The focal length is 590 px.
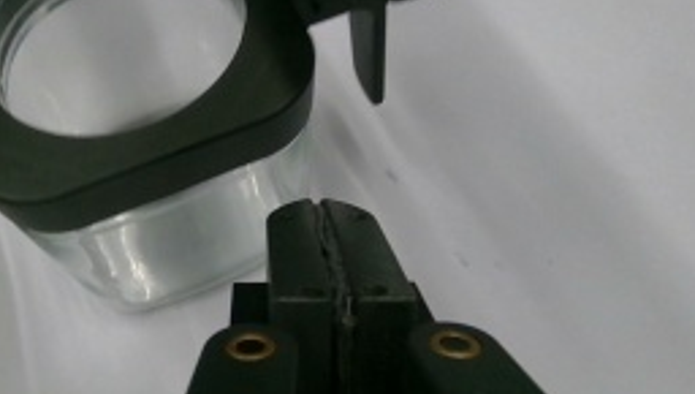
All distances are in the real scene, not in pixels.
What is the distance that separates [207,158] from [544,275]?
0.12 meters

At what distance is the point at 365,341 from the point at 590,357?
0.407ft

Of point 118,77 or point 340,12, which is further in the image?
point 118,77

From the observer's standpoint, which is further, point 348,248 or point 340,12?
point 340,12

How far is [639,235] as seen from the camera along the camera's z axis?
0.20 metres

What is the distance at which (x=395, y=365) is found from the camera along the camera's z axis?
0.08 meters

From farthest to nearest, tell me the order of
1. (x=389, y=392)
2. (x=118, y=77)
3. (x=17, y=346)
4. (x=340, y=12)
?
(x=118, y=77), (x=17, y=346), (x=340, y=12), (x=389, y=392)

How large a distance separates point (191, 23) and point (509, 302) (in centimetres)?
14.9

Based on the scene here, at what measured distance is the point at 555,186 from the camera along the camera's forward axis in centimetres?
20.1

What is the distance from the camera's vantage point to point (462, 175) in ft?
0.66

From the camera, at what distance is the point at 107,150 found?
105 mm

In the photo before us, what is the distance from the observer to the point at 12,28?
12.5 centimetres

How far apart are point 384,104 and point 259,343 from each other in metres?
0.15

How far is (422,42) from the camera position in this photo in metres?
0.22

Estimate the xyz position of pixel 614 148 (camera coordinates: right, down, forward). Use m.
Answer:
(0.087, -0.016, 0.209)

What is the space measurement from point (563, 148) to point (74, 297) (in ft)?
0.54

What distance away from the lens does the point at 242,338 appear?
7.0 centimetres

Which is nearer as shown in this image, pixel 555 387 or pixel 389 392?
pixel 389 392

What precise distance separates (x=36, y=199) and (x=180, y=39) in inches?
5.09

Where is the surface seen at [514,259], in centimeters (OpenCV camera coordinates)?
(5.0, 1.9, 18.9)

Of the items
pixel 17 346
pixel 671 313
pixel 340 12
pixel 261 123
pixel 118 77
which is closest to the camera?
pixel 261 123

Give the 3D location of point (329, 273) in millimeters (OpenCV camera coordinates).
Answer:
(-3, 11, 85)

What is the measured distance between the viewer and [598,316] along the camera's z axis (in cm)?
18.4
